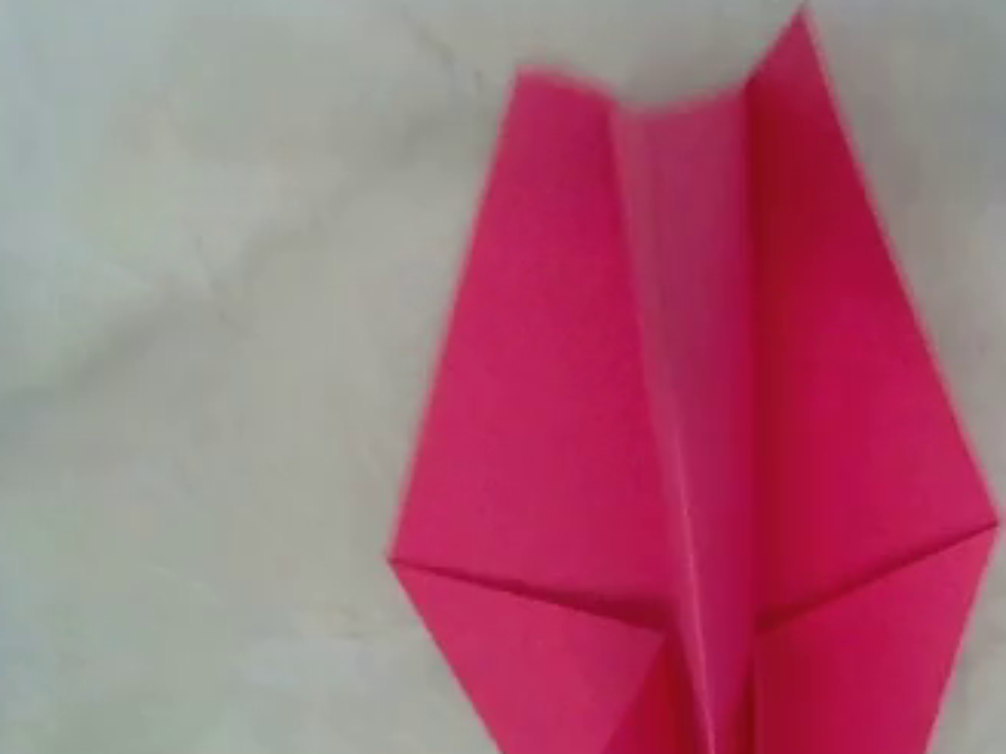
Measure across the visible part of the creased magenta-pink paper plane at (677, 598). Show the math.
Physical size ≈ 10.3 cm
Endpoints: (460, 681), (982, 483)
Size in pixels = sqrt((982 - 460)^2 + (681 - 483)^2) = 558 px
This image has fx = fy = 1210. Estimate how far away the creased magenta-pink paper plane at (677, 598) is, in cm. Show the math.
Depth = focal length * physical size / size in pixels = 1210 * 10.3 / 558 = 22.3 cm
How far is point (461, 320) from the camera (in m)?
0.234
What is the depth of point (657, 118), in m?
0.227
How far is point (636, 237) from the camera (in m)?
0.225
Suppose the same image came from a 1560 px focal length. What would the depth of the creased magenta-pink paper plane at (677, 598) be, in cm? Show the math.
Depth = focal length * physical size / size in pixels = 1560 * 10.3 / 558 = 28.8 cm
